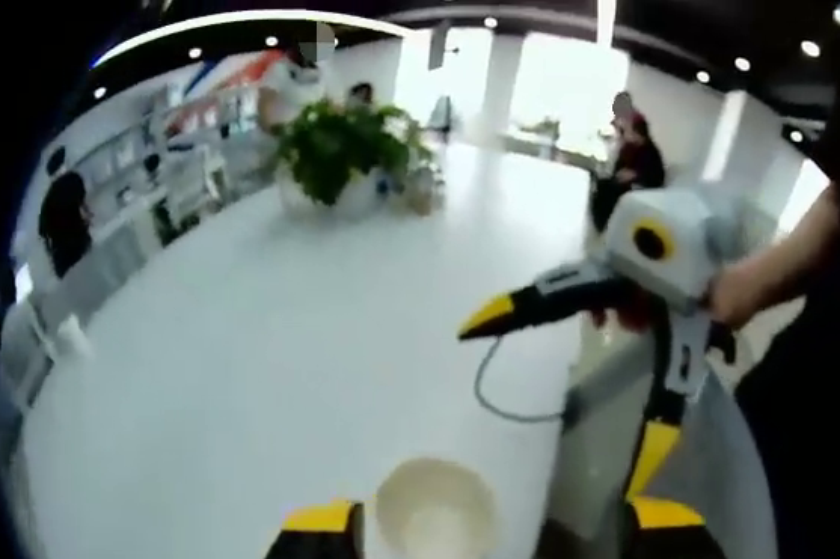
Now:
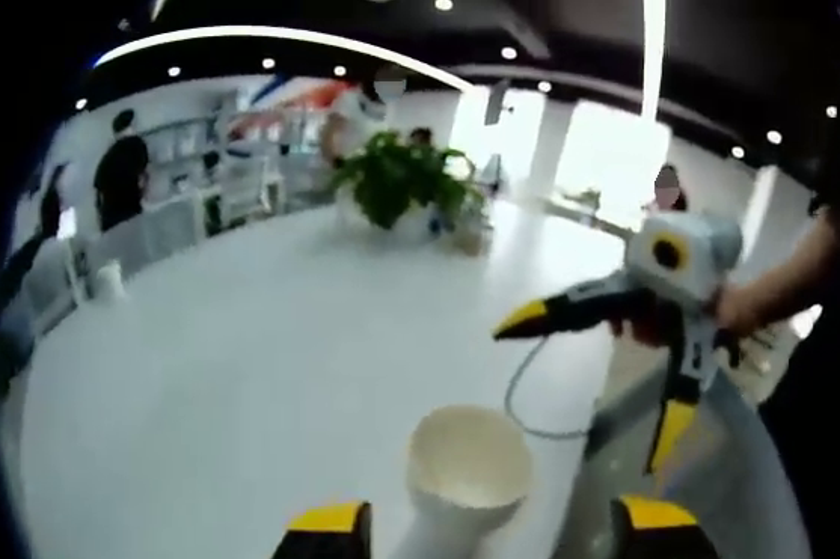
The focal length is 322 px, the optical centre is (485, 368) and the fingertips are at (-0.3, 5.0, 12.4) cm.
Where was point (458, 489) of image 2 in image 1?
[424, 555]
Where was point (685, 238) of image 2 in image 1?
[672, 227]
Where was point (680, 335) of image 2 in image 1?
[667, 329]
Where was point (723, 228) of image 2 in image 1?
[719, 210]
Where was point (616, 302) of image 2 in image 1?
[592, 292]
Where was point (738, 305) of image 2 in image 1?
[734, 296]
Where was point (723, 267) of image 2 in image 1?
[718, 257]
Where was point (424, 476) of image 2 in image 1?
[393, 540]
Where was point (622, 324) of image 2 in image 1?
[600, 312]
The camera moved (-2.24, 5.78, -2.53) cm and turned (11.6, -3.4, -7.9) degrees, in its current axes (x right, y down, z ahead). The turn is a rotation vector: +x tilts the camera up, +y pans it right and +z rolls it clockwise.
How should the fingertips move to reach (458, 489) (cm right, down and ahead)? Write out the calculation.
In image 1: (424, 555)
Lens distortion: too large to triangulate
Depth by eye ≈ 16.2 cm
Right of the camera ≈ -1.5 cm
Down from the camera ≈ 6.5 cm
From the fingertips = (right, down, depth) - fingertips = (-1.5, 6.5, 16.2) - (-0.3, 5.0, 12.4) = (-1.2, 1.5, 3.8) cm
Between the fingers? no
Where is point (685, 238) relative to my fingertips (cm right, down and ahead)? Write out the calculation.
In image 1: (672, 227)
Lens distortion: too large to triangulate
Depth by eye ≈ 17.5 cm
Right of the camera ≈ 13.6 cm
Down from the camera ≈ -8.8 cm
From the fingertips = (right, down, depth) - fingertips = (13.6, -8.8, 17.5) - (-0.3, 5.0, 12.4) = (13.9, -13.8, 5.1) cm
Between the fingers? no
